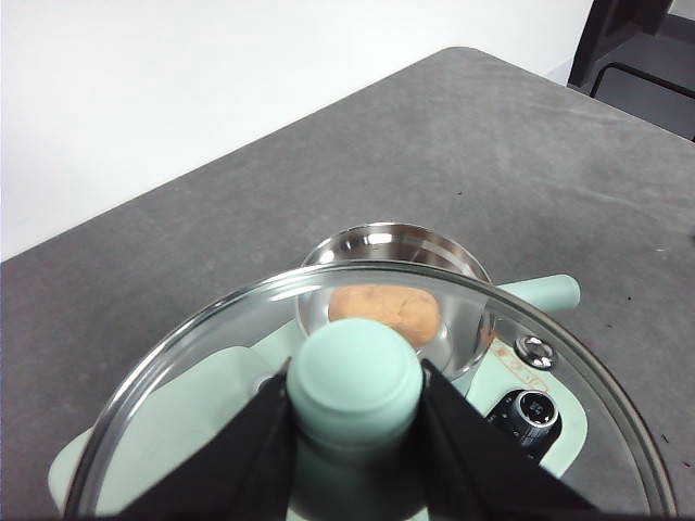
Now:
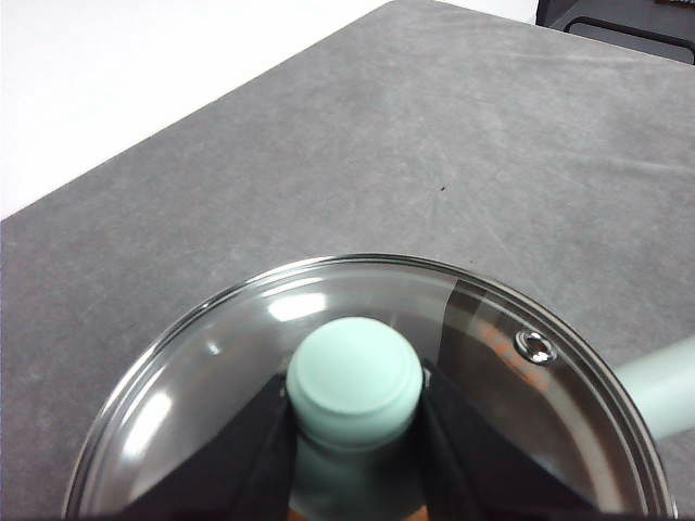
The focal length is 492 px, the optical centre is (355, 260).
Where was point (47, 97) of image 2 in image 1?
[220, 103]
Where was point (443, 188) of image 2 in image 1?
[460, 193]
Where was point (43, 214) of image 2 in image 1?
[206, 176]
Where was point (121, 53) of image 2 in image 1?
[265, 79]
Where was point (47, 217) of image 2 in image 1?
[208, 178]
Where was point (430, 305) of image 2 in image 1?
[432, 238]
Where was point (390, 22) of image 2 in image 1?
[444, 66]
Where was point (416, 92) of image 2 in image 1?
[454, 124]
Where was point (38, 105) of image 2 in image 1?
[214, 108]
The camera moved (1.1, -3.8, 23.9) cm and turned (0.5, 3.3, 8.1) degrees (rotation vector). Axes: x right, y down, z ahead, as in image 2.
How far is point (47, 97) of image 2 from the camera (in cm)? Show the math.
Match in image 1: (220, 103)
Lens distortion: small
Corrected for the turn = (220, 103) rotated by (-0.5, -3.3, -8.1) degrees = (168, 128)
Disparity in x = 168 - 47 = 121 px
Pixels from centre = 168 - 355 = -187 px
Depth = (focal length × move right - pixels from centre × move ahead) / disparity = (492 × 1.1 - (-187) × 23.9) / 121 = (541.2 - (-4469.3)) / 121 = 5010.5 / 121 = 41.4 cm
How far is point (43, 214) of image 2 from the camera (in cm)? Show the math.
Match in image 1: (206, 176)
Lens distortion: small
Corrected for the turn = (206, 176) rotated by (-0.5, -3.3, -8.1) degrees = (164, 203)
Disparity in x = 164 - 43 = 121 px
Pixels from centre = 164 - 355 = -191 px
Depth = (focal length × move right - pixels from centre × move ahead) / disparity = (492 × 1.1 - (-191) × 23.9) / 121 = (541.2 - (-4564.9)) / 121 = 5106.1 / 121 = 42.2 cm
